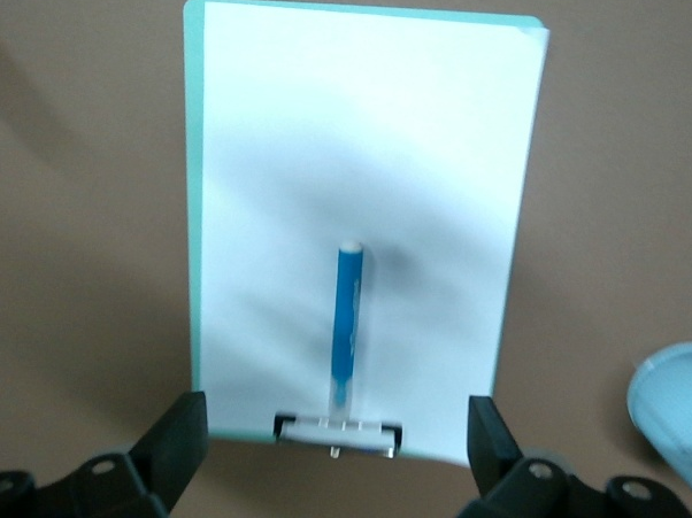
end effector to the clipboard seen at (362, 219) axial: 14.1 cm
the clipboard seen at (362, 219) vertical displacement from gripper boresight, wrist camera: 6.0 cm up
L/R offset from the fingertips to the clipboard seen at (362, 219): 0.7 cm to the right
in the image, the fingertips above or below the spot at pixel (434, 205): below
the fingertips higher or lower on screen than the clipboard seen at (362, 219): lower
